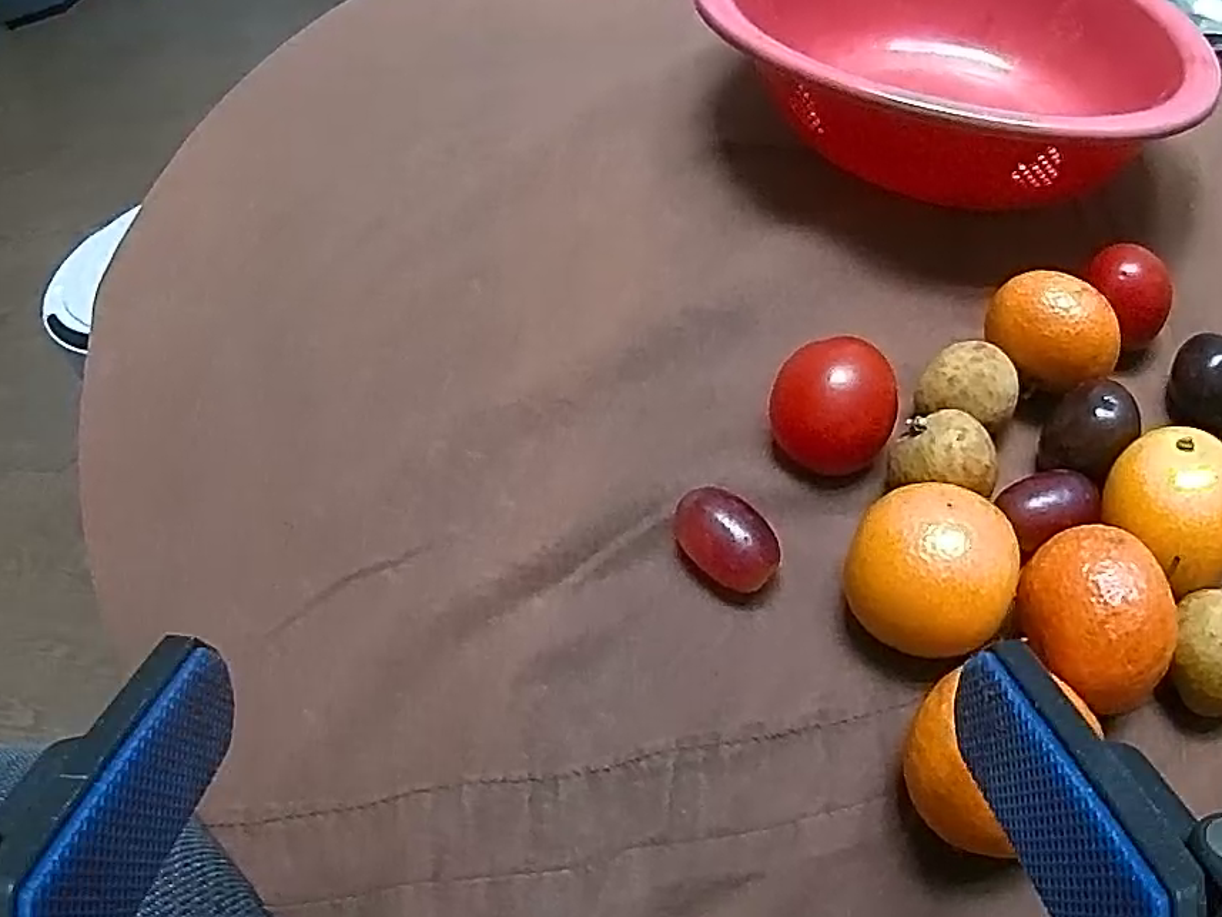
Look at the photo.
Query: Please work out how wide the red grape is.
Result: 1 inch
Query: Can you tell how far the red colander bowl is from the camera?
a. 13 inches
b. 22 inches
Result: a. 13 inches
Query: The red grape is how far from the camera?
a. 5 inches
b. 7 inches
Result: b. 7 inches
